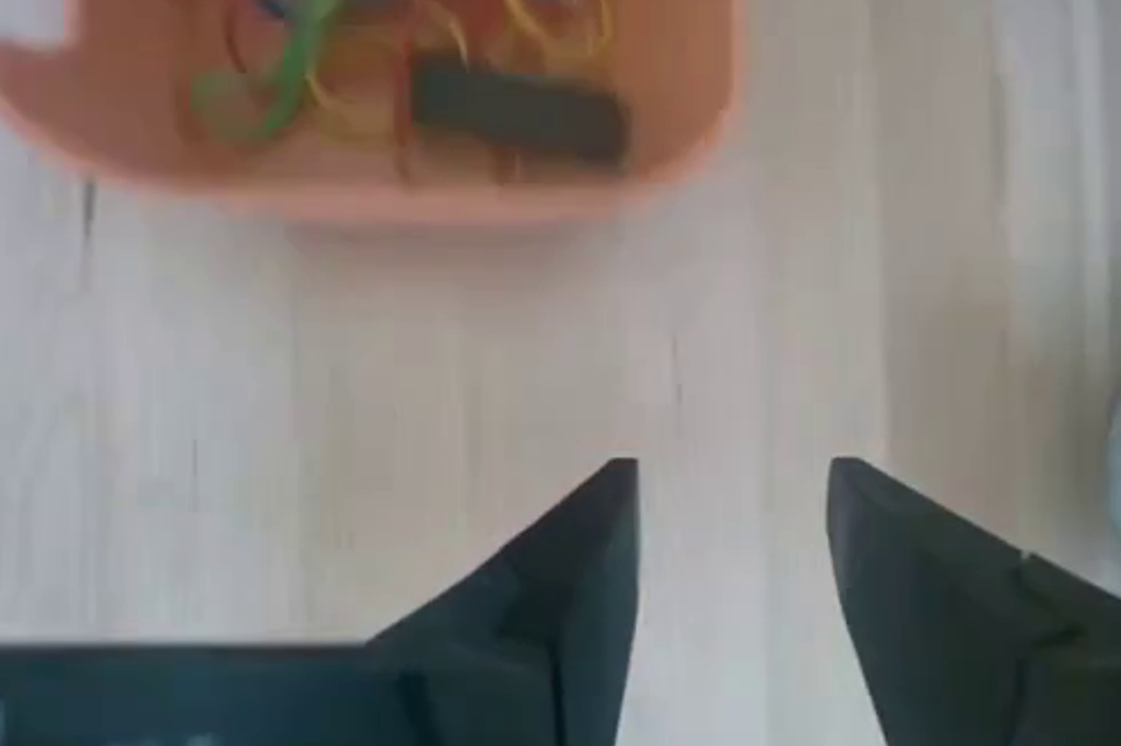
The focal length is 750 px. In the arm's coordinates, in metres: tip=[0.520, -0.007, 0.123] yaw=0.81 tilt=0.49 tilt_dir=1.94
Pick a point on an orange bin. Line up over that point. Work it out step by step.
Orange bin: pixel (83, 97)
Going straight down, the gripper lands at: (593, 466)
Gap right in the image ≈ -0.113 m
Gap up in the image ≈ 0.077 m
Image right, in the arm's axes = (cos(yaw), sin(yaw)) = (cos(0.81), sin(0.81)) = (0.689, 0.724)
Image up, in the arm's axes = (-sin(yaw), cos(yaw)) = (-0.724, 0.689)
Move = gap right × image right + gap up × image up = -0.113 × (0.689, 0.724) + 0.077 × (-0.724, 0.689) = (-0.134, -0.029) m
Target = tip + move = (0.520, -0.007) + (-0.134, -0.029) = (0.386, -0.036) m
Distance to move = √((-0.134)² + (-0.029)²) = 0.137 m
Already lined up (within 0.02 m)? 0.137 ≥ 0.02, so no
